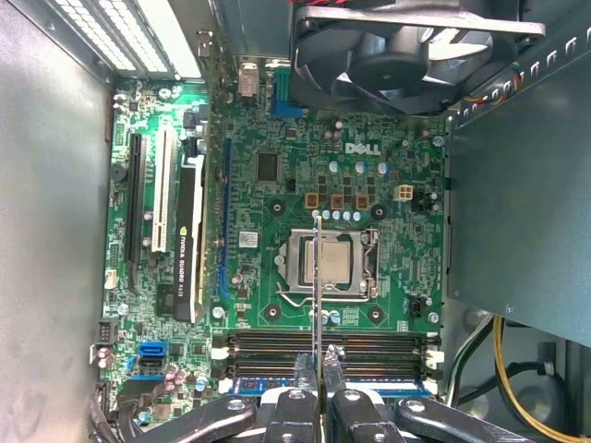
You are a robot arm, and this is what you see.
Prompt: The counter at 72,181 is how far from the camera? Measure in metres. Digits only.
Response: Not in this picture

Prompt: At which pixel can you see the green motherboard, and how far away, in metres?
Response: 277,212, 0.265 metres

